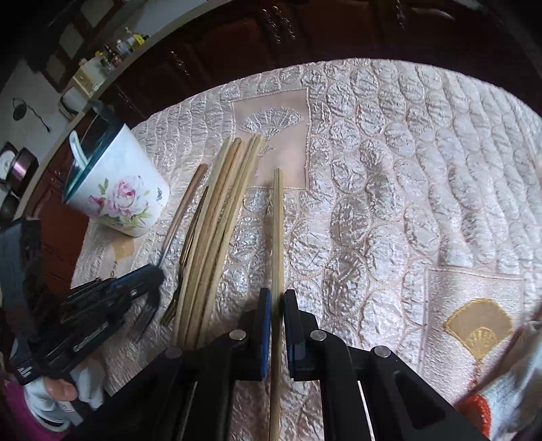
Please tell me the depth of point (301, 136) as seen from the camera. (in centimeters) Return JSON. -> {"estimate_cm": 19.6}
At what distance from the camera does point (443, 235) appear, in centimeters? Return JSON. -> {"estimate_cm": 11.5}
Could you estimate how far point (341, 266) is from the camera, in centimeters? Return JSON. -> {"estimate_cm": 13.4}
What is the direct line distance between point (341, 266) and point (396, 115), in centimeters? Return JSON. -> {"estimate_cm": 16.9}
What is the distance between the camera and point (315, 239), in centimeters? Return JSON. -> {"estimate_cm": 15.0}
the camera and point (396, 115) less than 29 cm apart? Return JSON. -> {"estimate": true}
